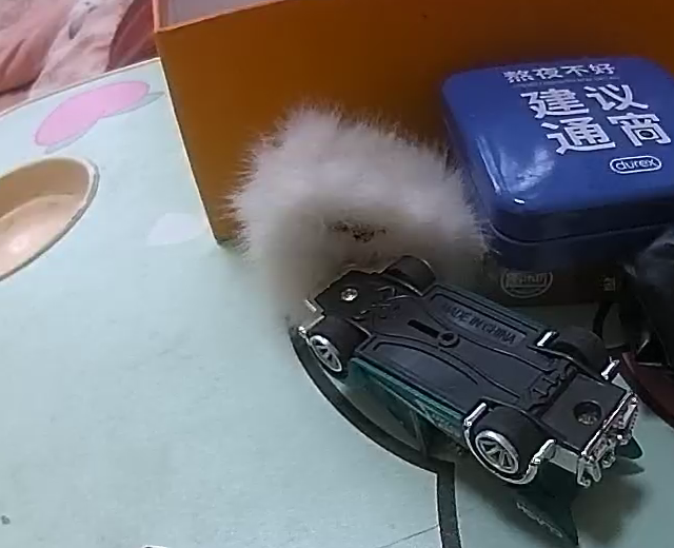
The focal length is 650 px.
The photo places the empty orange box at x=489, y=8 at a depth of six inches.
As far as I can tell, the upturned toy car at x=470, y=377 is four inches from the camera.
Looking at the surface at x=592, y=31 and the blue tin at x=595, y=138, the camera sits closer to the blue tin at x=595, y=138.
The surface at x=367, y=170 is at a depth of five inches.
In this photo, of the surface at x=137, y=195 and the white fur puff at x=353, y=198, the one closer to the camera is the white fur puff at x=353, y=198.
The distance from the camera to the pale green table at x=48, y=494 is five inches.
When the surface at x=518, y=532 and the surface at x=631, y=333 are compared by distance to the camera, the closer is the surface at x=518, y=532.
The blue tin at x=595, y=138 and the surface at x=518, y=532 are three inches apart.
